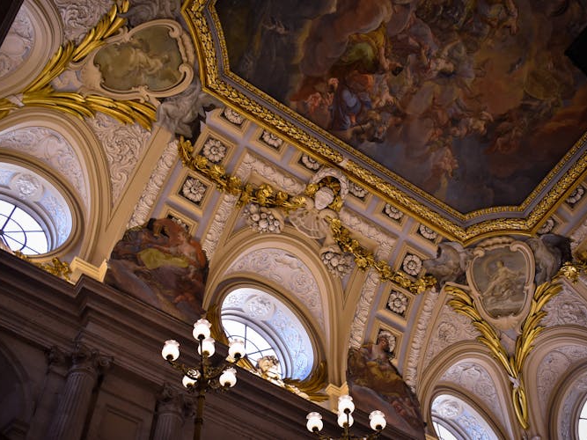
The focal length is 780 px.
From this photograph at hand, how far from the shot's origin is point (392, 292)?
1526 cm

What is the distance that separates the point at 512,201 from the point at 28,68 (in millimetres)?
9555

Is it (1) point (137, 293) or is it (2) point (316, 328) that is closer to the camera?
(1) point (137, 293)

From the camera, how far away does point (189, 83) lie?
13548mm

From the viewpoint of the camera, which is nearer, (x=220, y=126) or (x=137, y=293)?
(x=137, y=293)

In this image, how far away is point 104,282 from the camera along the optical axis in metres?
11.6

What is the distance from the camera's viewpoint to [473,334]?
52.4 ft

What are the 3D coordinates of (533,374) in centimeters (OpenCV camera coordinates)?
(501, 322, 1614)

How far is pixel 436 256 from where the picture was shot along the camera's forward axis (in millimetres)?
15729

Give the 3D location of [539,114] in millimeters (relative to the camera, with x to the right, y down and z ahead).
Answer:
(4834, -2071, 15243)

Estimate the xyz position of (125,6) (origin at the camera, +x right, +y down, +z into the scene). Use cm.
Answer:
(-270, -343, 1252)

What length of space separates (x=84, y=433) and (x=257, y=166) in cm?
617

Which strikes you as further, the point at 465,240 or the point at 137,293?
the point at 465,240

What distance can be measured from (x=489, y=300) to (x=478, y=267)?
720mm

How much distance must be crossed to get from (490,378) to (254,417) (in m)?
6.34

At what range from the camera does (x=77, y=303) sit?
11.1m

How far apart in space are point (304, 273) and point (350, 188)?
1847mm

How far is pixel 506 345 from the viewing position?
15913mm

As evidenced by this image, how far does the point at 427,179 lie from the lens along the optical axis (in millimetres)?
15459

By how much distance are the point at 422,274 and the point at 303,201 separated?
3023 millimetres

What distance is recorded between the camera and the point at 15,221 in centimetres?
1254
